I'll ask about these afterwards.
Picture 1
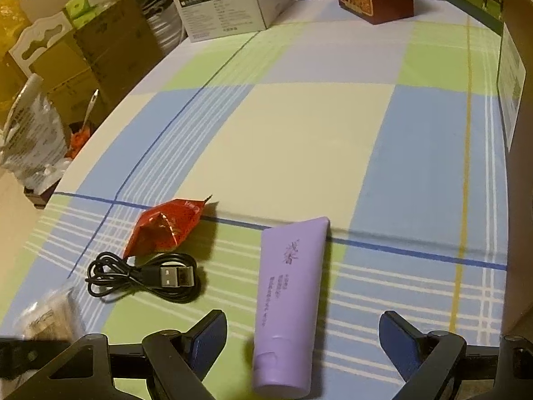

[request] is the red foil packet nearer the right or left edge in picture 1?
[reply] Left
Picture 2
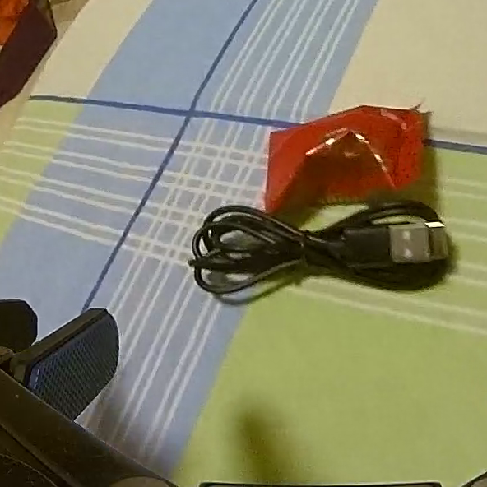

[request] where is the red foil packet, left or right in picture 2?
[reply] Right
